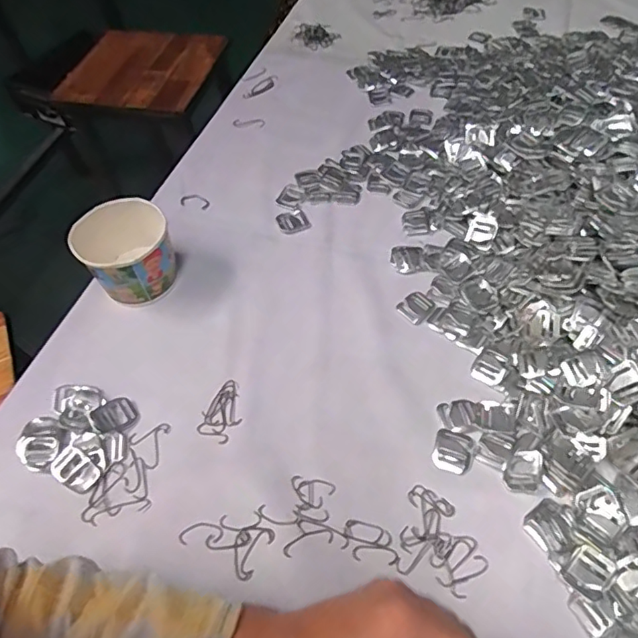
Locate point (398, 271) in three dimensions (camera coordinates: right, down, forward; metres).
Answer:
(0.086, -0.052, 0.572)

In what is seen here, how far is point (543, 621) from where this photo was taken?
0.379 meters

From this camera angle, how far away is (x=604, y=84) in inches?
25.00

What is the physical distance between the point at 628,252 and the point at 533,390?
15.9 cm

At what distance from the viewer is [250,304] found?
55.6 cm

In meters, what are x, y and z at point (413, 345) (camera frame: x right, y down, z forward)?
(0.092, 0.025, 0.515)

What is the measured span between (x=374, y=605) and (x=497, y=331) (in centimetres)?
30.6

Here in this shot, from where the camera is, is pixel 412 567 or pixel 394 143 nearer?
pixel 412 567

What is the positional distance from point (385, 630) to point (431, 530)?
16.5 centimetres

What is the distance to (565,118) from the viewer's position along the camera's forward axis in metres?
0.614

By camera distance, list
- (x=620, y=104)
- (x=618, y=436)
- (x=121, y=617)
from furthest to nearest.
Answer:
1. (x=620, y=104)
2. (x=618, y=436)
3. (x=121, y=617)

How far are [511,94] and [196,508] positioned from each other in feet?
2.067

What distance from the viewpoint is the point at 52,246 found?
146.0 cm

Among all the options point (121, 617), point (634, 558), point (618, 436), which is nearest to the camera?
point (121, 617)

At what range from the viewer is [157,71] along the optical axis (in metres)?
1.120

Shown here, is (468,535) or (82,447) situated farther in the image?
(82,447)

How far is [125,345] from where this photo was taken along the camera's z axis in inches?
21.29

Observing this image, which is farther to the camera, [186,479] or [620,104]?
[620,104]

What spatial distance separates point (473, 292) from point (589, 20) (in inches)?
23.56

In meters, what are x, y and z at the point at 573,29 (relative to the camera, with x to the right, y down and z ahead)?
(0.397, -0.452, 0.813)

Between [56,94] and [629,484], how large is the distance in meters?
1.176

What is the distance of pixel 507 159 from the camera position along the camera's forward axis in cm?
61.6

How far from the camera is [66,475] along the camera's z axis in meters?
0.458
